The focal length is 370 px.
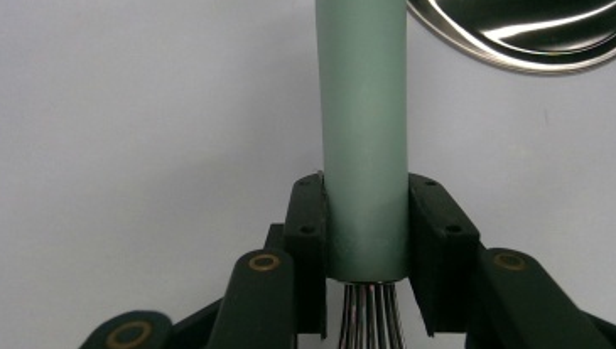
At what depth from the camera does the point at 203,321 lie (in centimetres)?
6.8

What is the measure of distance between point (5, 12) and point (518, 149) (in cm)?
21.1

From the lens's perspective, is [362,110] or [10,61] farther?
[10,61]

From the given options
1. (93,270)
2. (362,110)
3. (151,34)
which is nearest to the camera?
(362,110)

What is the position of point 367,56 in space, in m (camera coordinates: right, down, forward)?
(0.013, -0.026, 0.081)

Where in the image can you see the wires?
(370, 336)

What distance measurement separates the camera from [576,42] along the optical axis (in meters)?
0.16

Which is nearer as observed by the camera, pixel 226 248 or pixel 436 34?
pixel 226 248

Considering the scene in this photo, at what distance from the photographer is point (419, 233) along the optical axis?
0.09m

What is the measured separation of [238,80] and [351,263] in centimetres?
9.2

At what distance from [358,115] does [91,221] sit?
10.5cm

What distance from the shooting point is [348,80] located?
0.270 ft

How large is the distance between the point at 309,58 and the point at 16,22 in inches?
4.49

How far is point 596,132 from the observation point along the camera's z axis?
0.15m

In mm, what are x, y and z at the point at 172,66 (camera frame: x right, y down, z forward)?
(-53, -43, 148)

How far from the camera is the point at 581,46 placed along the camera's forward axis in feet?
0.52

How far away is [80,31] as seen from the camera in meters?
0.15

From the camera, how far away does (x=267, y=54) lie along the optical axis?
152 millimetres
